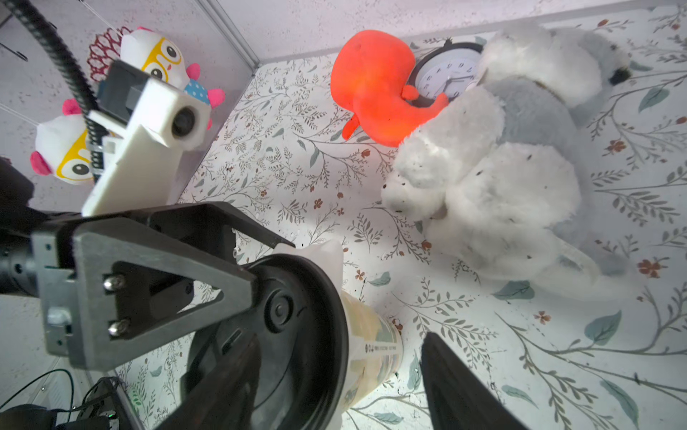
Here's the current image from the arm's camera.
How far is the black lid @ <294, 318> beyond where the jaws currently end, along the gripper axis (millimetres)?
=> Roughly 16 millimetres.
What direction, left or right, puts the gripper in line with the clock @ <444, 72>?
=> That's right.
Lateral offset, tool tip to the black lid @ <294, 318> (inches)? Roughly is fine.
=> Maybe 1 inch to the left.
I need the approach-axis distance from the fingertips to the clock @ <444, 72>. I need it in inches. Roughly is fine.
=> 13 inches in the pointing direction.
